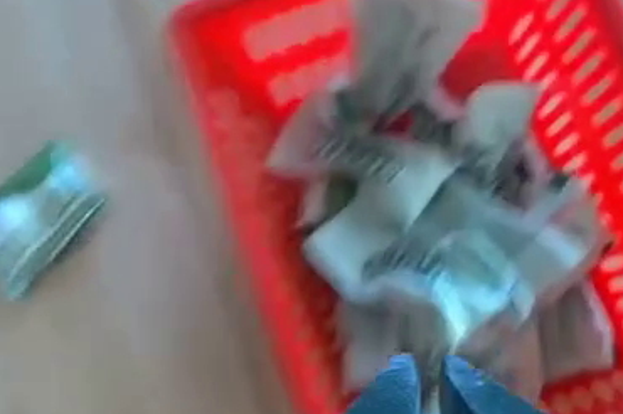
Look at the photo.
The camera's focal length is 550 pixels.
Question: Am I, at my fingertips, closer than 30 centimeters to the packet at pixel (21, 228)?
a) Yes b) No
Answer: a

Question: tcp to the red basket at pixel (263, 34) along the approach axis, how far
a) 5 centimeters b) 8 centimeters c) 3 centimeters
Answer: b

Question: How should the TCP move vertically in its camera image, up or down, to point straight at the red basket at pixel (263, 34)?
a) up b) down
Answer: a

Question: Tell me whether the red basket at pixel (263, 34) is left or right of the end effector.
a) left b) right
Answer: a

